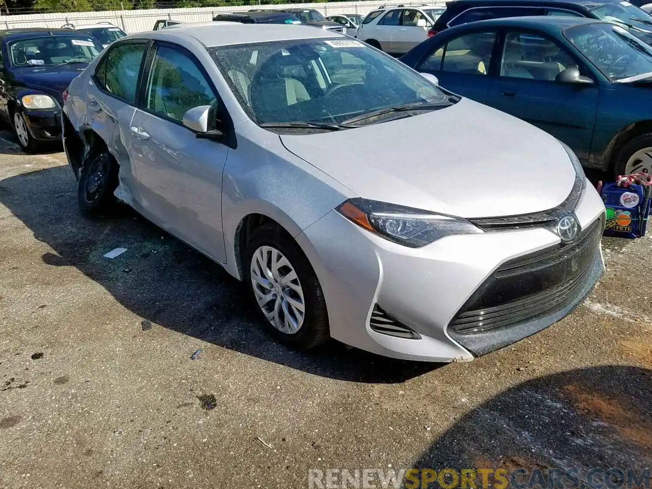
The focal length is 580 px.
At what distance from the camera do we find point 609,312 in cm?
362

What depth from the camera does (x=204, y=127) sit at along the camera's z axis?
3.40 m

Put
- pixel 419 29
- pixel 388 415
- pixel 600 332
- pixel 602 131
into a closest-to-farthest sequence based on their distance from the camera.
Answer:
pixel 388 415 < pixel 600 332 < pixel 602 131 < pixel 419 29

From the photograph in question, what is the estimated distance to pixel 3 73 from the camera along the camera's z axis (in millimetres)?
8613

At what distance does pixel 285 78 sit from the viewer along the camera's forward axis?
371 cm

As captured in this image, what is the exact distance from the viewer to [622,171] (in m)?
5.13

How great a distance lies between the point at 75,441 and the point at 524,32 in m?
5.30

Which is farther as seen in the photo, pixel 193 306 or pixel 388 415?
pixel 193 306

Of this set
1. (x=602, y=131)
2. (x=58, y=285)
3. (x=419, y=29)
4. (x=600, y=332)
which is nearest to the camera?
(x=600, y=332)

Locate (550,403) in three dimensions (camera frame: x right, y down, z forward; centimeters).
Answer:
(109, 77, 285)

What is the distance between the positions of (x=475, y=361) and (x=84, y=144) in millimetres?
4148

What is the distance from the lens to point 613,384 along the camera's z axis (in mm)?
2964

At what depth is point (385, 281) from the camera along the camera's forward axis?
2652 mm

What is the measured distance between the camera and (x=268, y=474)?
2498mm

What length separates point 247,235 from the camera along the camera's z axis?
3.42 m

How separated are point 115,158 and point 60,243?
37.0 inches

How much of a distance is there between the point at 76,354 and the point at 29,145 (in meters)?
5.94

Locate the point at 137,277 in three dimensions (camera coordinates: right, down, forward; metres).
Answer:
(-1.42, 0.25, 4.37)

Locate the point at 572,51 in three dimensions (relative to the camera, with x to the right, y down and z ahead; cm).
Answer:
(227, -178, 542)

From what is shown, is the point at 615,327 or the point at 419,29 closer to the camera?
the point at 615,327

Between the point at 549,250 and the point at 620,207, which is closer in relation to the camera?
the point at 549,250

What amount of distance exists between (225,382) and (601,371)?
1979 mm

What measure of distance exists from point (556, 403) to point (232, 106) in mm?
2391
